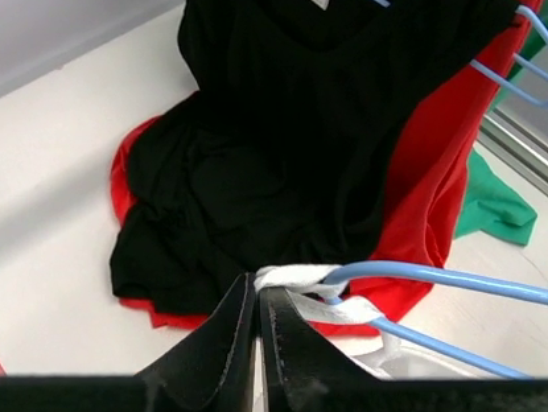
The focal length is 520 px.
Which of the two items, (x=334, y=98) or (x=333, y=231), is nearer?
(x=334, y=98)

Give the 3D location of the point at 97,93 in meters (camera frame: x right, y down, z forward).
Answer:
(-0.222, -0.141, 0.649)

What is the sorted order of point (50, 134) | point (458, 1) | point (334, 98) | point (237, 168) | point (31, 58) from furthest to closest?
point (31, 58) > point (50, 134) > point (237, 168) > point (334, 98) > point (458, 1)

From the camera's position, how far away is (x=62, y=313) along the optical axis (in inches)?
20.22

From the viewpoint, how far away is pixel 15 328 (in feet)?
1.65

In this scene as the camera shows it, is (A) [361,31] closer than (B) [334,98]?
Yes

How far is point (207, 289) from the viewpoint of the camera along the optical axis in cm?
50.5

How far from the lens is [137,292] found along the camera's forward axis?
1.674 feet

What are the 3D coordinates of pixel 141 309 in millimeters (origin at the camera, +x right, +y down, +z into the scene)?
(-135, 106, 523)

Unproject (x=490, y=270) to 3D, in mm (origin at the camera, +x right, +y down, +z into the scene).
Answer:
(243, 72, 582)

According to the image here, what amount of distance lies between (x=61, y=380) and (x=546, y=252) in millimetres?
655

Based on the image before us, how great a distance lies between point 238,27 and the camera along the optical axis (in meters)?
0.47

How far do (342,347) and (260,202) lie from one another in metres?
0.17

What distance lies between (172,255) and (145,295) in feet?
0.16

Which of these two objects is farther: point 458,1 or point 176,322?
point 176,322

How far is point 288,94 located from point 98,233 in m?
0.26

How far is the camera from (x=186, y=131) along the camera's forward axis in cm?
58.4

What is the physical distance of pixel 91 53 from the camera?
2.229 feet

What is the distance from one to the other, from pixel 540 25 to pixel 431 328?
352mm

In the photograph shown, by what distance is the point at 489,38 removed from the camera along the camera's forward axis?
0.950ft

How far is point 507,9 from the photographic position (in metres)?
0.27

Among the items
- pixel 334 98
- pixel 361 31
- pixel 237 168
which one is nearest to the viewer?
pixel 361 31

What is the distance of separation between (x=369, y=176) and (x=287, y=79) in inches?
4.33
